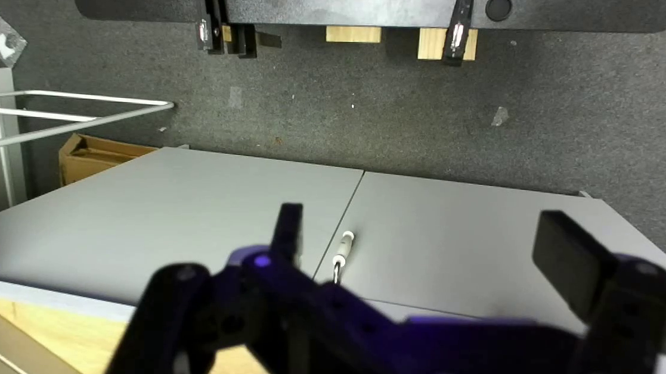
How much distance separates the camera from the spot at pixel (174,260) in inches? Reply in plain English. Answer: About 22.2 in.
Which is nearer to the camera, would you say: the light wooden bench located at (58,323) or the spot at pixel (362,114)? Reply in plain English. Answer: The light wooden bench located at (58,323) is nearer the lens.
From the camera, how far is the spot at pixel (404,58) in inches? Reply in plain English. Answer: The camera is 39.4 in from the spot at pixel (404,58).
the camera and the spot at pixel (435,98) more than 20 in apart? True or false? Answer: true
